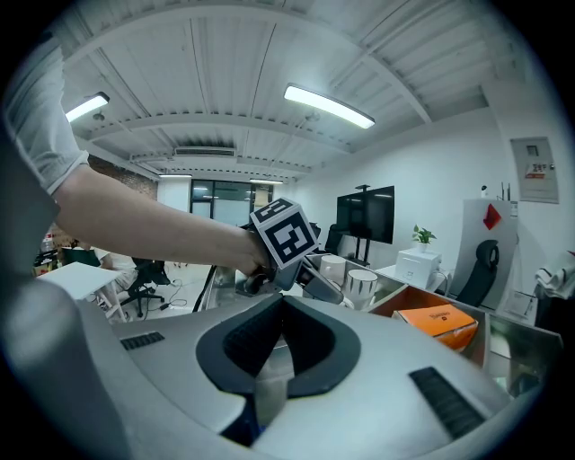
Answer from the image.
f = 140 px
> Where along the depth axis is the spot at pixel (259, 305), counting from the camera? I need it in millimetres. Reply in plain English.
Measured from the camera, the spot at pixel (259, 305) is 88 mm away.
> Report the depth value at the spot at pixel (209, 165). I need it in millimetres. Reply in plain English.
The depth of the spot at pixel (209, 165) is 3669 mm.
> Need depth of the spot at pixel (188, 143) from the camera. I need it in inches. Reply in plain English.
In camera coordinates, the spot at pixel (188, 143) has a depth of 100.3 in.
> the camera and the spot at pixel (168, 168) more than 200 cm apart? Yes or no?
Yes
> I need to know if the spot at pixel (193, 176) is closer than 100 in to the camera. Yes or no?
No
